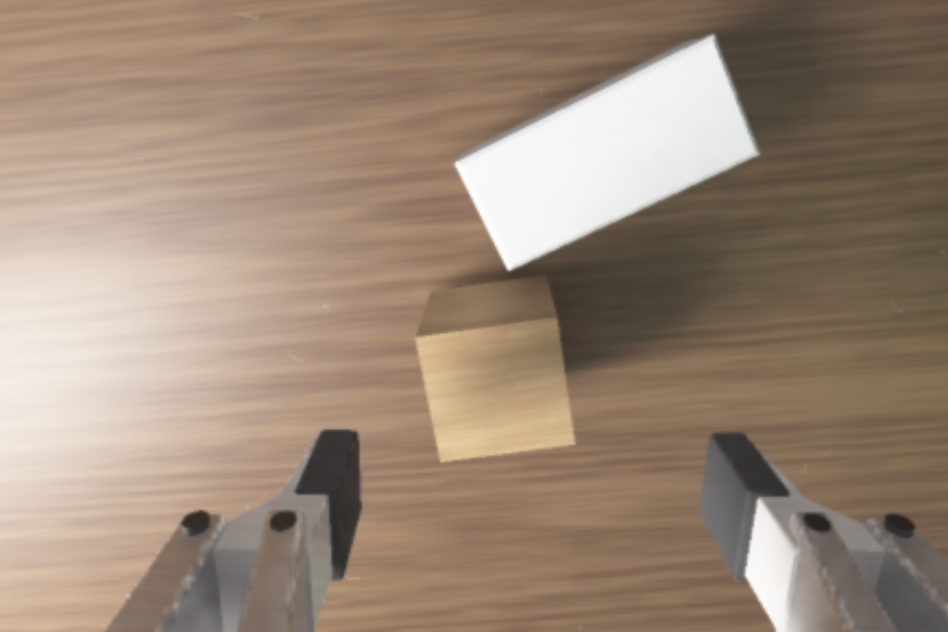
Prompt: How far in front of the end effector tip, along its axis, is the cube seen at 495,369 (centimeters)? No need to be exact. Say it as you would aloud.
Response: Two centimetres

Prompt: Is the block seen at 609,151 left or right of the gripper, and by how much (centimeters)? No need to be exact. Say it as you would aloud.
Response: Two centimetres right

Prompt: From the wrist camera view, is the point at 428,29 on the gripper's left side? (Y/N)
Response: Y

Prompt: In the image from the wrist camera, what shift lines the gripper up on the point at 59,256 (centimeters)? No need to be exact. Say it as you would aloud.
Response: Fourteen centimetres left, three centimetres up

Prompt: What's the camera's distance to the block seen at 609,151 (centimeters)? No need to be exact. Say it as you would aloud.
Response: Fifteen centimetres

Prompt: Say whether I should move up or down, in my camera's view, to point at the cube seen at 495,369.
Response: Up

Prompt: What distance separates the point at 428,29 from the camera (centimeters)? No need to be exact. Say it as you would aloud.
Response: Seventeen centimetres

